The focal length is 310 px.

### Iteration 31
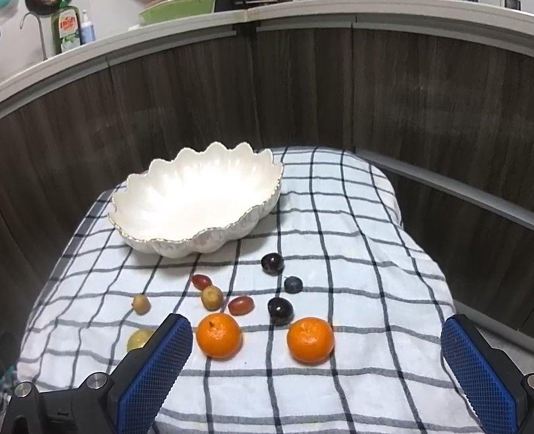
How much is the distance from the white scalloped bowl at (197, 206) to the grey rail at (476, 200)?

55.8 centimetres


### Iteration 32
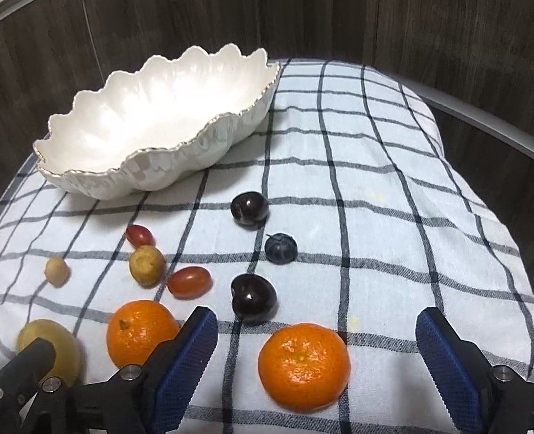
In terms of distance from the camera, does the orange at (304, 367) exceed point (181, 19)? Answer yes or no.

no


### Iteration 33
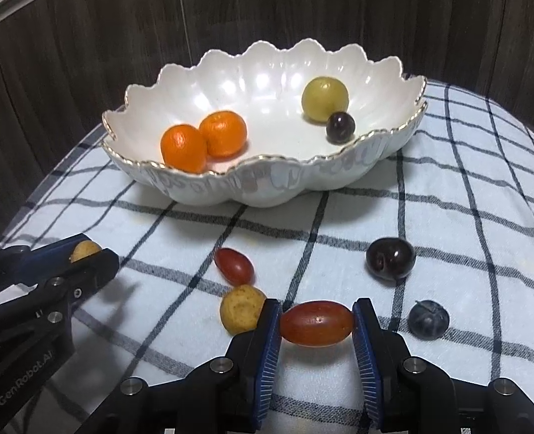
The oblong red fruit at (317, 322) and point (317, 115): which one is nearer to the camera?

the oblong red fruit at (317, 322)


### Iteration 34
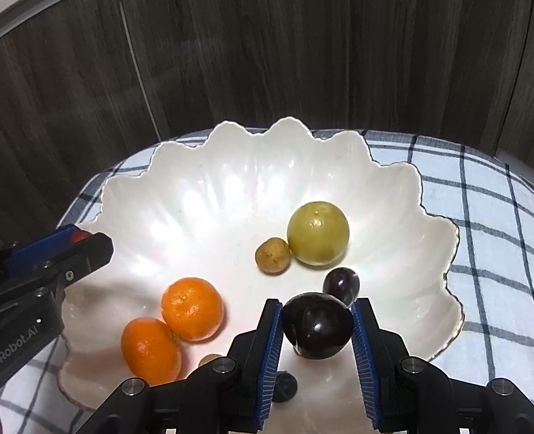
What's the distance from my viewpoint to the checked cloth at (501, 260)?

20.4 centimetres


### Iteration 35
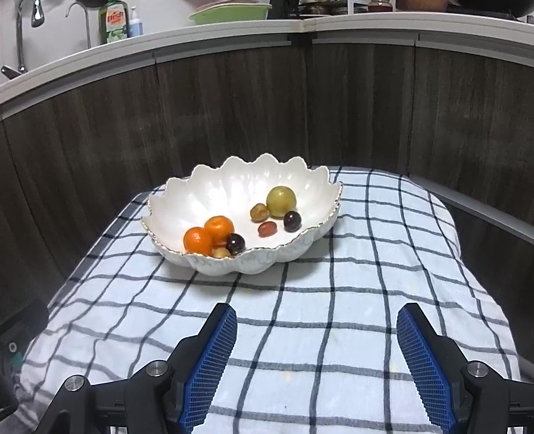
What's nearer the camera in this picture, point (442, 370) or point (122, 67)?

point (442, 370)

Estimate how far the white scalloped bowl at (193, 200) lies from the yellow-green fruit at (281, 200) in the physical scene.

15.5 centimetres


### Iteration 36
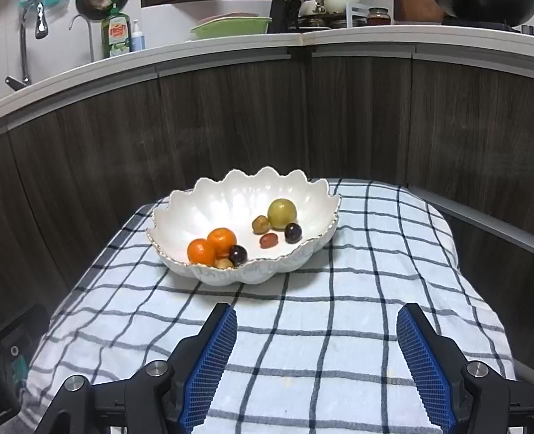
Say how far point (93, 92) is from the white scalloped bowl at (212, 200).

40.1 centimetres

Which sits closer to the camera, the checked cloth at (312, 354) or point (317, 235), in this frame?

the checked cloth at (312, 354)

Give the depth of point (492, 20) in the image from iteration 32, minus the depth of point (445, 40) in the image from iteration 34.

-7.6 centimetres

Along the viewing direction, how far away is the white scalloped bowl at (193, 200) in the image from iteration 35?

50.5 centimetres

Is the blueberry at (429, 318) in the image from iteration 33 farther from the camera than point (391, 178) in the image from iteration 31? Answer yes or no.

no

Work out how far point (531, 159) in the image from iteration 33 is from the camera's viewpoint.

22.0 centimetres

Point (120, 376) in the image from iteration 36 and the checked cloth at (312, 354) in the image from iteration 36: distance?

20.8 centimetres

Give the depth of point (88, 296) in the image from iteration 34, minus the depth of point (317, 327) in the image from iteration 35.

-9.0 centimetres

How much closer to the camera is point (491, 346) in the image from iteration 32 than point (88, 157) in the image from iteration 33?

20.2 centimetres

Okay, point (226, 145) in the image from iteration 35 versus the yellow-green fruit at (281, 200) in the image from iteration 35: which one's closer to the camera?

the yellow-green fruit at (281, 200) in the image from iteration 35

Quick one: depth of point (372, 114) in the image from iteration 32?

31.9 centimetres

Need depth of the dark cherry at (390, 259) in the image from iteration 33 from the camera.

15.2 centimetres

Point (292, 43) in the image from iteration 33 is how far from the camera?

62.0 centimetres

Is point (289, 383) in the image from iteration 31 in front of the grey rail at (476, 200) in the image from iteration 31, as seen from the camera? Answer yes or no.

yes

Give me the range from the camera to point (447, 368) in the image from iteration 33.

11.8 centimetres

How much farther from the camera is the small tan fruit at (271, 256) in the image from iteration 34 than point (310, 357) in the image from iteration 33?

8.2 centimetres

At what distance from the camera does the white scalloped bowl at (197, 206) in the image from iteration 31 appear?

52.1 centimetres

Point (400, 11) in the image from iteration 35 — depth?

95.1 centimetres

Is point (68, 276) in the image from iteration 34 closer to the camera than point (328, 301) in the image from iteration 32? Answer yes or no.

yes

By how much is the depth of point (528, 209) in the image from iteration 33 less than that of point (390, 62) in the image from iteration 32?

33.4 centimetres

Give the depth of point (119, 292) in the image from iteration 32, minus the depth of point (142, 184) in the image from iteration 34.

-6.5 centimetres

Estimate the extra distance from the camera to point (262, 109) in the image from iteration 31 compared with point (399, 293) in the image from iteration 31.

63.8 centimetres

